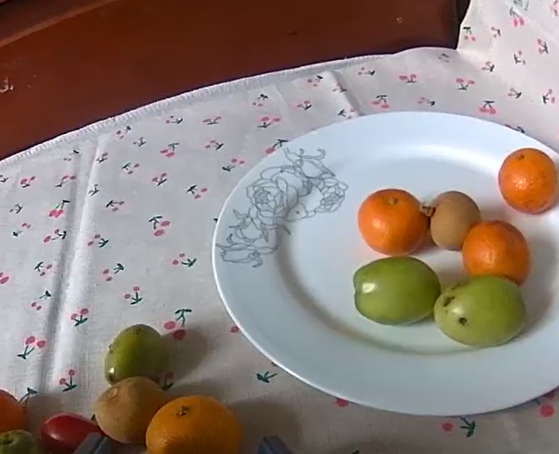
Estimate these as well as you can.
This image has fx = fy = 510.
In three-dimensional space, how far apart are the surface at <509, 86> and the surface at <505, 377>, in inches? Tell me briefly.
The surface at <509, 86> and the surface at <505, 377> sit about 10 inches from each other.
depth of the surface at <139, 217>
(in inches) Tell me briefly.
The camera sees the surface at <139, 217> at a depth of 12 inches.
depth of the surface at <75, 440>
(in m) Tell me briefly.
Seen from the camera, the surface at <75, 440> lies at a depth of 0.18 metres.
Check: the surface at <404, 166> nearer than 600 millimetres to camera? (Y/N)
Y
